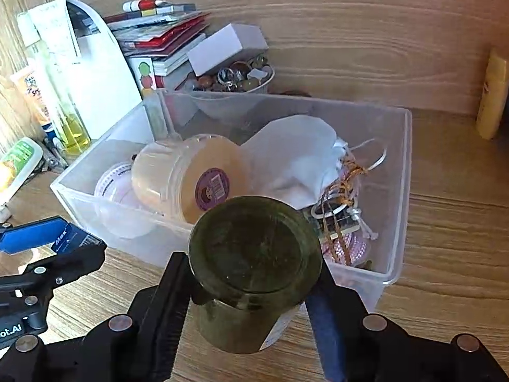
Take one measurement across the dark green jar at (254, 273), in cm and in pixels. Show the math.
Physical size ≈ 3.8 cm
Edges: (196, 281), (322, 264)
Size in pixels = sqrt((322 - 196)^2 + (281 - 264)^2) = 127 px
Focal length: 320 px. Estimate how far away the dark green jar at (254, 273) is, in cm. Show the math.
Distance = focal length * physical size / size in pixels = 320 * 3.8 / 127 = 9.6 cm
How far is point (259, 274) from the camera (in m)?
0.090
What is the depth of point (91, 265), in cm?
17.9
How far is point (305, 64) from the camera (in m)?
0.386
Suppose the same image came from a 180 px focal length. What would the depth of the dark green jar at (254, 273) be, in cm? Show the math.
Distance = focal length * physical size / size in pixels = 180 * 3.8 / 127 = 5.4 cm
